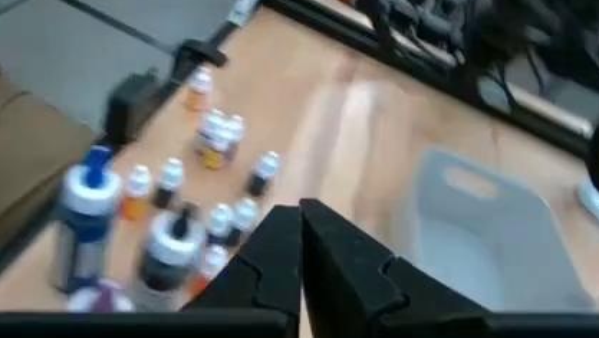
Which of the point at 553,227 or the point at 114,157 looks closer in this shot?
the point at 114,157

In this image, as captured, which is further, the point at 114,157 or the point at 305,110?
the point at 305,110

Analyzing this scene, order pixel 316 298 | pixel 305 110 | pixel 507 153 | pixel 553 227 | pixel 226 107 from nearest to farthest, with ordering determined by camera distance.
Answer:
pixel 316 298
pixel 553 227
pixel 226 107
pixel 305 110
pixel 507 153

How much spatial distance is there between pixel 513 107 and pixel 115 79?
1.47 meters

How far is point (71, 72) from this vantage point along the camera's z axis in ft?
5.55

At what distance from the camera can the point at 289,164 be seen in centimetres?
49.6

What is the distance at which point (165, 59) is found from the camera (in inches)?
78.78

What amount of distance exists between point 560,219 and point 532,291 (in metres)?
0.25

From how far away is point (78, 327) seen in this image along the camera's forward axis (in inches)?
1.38

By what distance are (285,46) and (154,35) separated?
1624 millimetres

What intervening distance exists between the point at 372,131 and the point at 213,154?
0.25 metres

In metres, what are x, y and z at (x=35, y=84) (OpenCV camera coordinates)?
(-0.949, -0.302, 1.573)

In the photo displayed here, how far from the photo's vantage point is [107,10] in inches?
82.25

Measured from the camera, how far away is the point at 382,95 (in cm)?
69.7

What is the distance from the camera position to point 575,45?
1.819ft

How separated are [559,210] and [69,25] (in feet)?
6.41

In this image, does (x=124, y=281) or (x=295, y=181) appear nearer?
(x=124, y=281)

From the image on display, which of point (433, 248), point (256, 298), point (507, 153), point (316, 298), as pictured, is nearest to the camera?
point (256, 298)

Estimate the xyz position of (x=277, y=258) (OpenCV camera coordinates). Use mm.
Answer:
(-4, 14, 76)

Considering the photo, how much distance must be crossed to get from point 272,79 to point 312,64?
103 millimetres

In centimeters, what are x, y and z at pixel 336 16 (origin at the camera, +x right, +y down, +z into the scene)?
(6.3, -26.3, 80.0)

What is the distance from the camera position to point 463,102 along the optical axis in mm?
793

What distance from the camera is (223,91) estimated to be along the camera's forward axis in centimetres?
54.2
